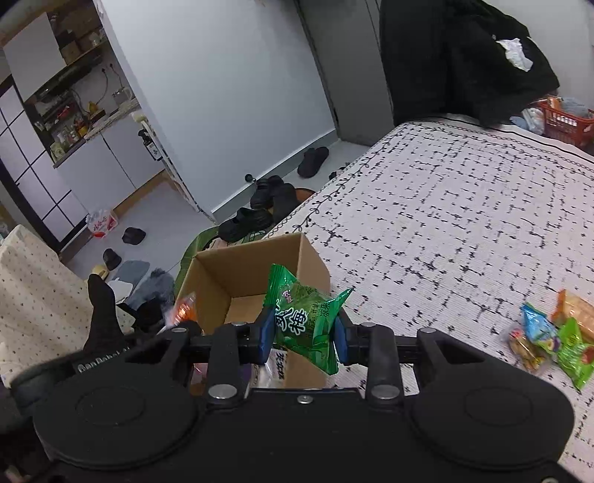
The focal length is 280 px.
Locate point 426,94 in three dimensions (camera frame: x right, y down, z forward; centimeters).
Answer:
(26.8, -33.0, 50.3)

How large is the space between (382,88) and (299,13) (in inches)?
25.76

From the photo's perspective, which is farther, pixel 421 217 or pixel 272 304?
pixel 421 217

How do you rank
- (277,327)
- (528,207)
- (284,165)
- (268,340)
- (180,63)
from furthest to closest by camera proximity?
(284,165)
(180,63)
(528,207)
(277,327)
(268,340)

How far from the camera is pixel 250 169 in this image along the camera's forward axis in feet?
4.656

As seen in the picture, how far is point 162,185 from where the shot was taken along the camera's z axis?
2145mm

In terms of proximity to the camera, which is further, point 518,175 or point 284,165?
point 284,165

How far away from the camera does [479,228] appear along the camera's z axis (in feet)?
1.074

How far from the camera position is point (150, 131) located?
48.86 inches

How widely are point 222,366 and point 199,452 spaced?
0.101 ft

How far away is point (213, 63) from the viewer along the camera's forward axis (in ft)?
3.403

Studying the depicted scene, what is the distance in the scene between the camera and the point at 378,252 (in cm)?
36.4

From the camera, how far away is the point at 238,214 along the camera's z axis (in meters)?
1.204

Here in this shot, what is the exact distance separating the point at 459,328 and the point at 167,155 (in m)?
1.510

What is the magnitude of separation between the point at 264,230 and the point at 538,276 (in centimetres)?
110.7

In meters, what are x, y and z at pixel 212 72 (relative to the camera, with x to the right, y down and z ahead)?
(-0.431, -0.801, 1.058)

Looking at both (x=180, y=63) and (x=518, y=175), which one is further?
(x=180, y=63)

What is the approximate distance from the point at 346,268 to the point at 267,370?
7.48 inches

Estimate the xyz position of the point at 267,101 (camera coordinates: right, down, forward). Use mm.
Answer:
(-192, -746, 1301)

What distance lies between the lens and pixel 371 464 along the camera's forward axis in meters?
0.036

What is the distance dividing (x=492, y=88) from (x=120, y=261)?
198.1 centimetres

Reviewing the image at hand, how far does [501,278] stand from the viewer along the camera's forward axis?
26.7cm

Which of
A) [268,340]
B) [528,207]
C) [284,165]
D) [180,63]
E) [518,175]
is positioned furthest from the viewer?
[284,165]
